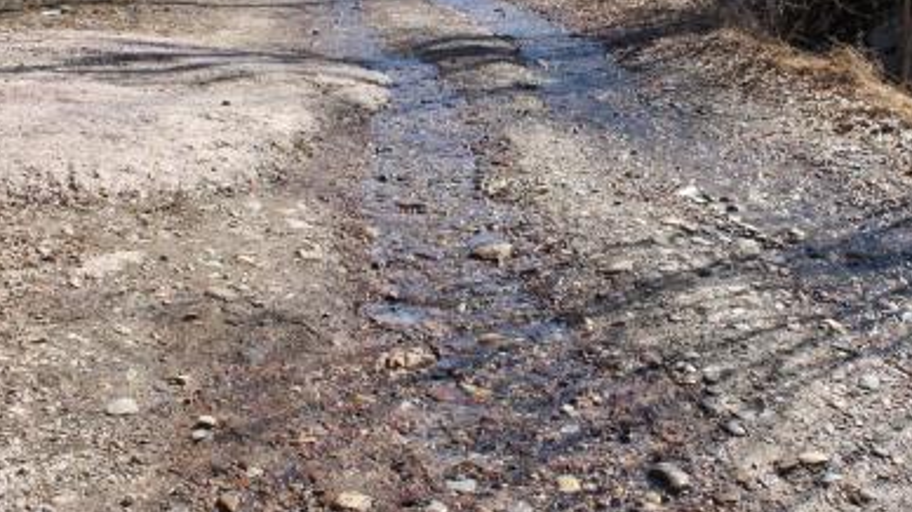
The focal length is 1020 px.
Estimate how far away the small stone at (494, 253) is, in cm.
464.5
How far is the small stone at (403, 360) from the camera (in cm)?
364.8
